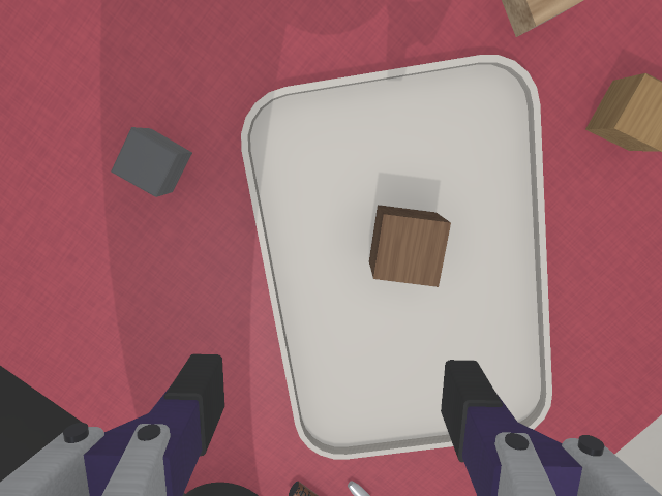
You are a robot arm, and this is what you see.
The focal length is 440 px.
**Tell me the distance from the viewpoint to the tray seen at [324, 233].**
32.2 cm.

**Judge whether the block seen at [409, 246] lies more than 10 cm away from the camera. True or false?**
True.

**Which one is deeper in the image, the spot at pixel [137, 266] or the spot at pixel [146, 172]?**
The spot at pixel [137, 266].

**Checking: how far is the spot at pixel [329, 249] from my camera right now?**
32.5 cm.

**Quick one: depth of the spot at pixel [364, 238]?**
32.2 cm.

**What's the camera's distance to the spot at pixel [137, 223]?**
32.5 cm.

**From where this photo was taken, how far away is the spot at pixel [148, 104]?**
30.6 cm.

